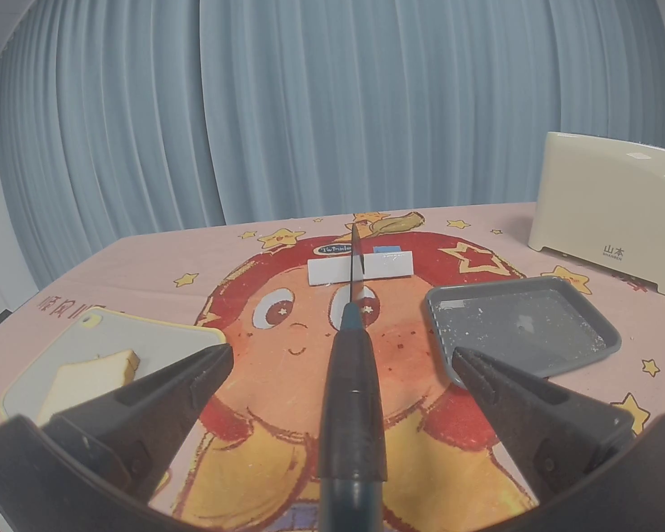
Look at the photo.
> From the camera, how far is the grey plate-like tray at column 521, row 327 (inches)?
6.1in.
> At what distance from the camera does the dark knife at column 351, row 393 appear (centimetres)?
The dark knife at column 351, row 393 sits about 8.7cm away.
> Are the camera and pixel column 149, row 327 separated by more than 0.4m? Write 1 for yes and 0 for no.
0
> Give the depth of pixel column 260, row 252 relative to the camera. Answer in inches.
Close to 14.2in.
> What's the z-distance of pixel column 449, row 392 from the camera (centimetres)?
Close to 13.4cm.
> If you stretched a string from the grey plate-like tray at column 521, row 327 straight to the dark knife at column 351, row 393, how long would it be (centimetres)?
16.0cm or so.
